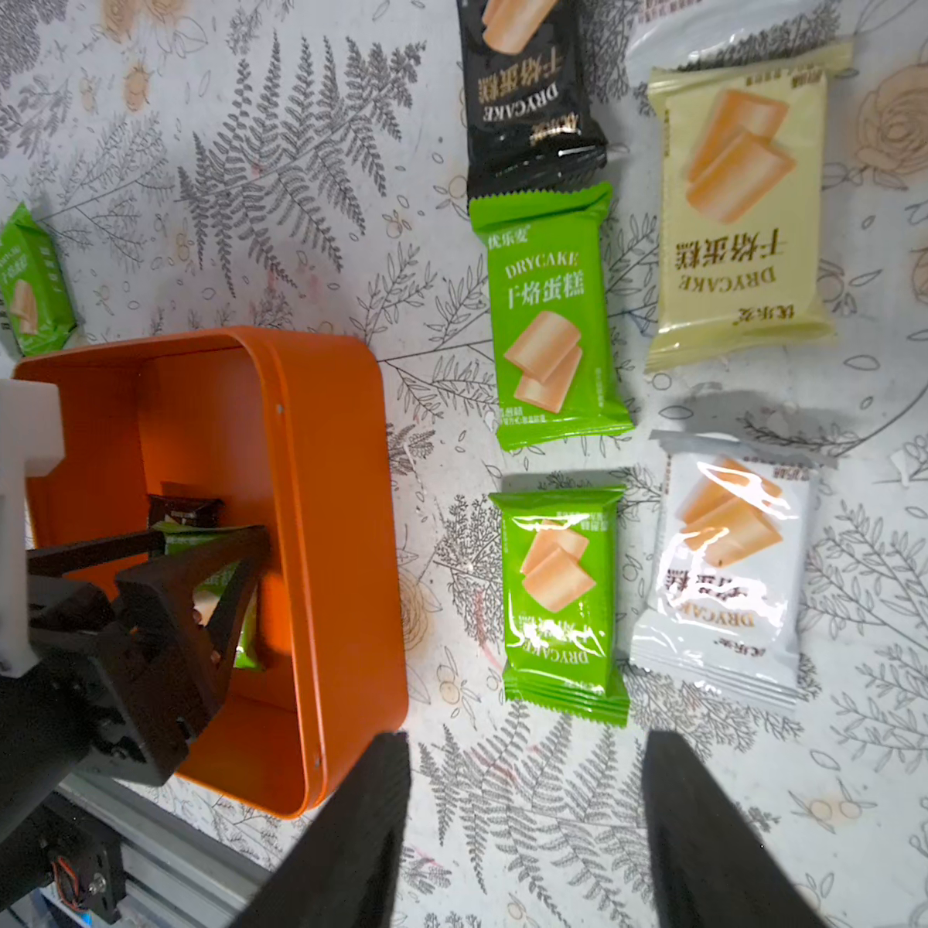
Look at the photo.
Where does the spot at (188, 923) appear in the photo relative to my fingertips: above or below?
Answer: Below
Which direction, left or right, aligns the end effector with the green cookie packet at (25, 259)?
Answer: Left
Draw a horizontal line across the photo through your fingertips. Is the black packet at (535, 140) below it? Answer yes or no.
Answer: No
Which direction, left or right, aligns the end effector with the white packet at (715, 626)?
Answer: Right
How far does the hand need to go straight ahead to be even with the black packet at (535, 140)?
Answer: 13.5 centimeters
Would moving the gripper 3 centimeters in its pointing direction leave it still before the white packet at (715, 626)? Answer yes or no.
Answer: Yes
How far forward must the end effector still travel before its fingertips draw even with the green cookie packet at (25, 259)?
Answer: 26.8 centimeters
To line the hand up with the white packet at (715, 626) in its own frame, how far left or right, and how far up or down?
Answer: Right: 6.2 centimeters, down: 3.3 centimeters
